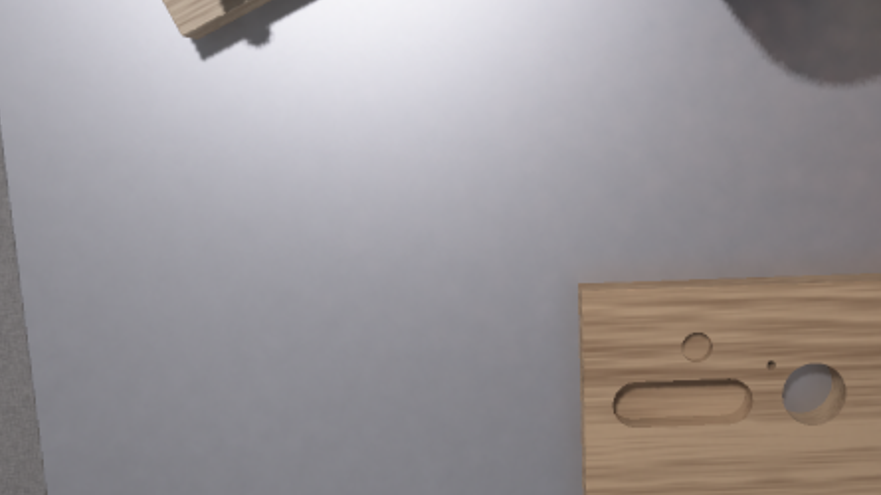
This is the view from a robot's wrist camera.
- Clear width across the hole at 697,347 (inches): 0.6 in
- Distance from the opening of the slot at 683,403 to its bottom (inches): 0.5 in
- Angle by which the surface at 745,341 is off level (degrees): 0°
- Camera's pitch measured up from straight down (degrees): 10°
